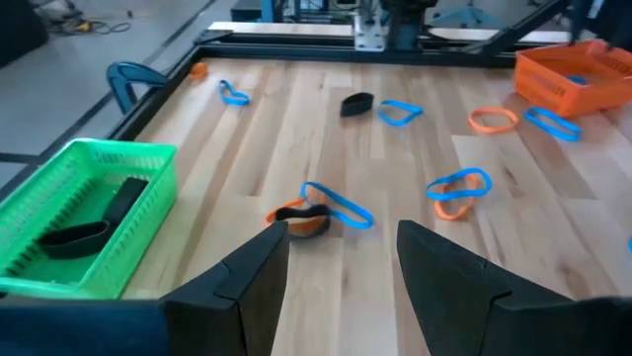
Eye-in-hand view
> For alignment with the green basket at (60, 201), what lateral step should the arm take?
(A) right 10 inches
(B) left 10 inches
(B)
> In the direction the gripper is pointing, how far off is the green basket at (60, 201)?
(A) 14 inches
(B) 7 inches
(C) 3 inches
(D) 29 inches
(B)
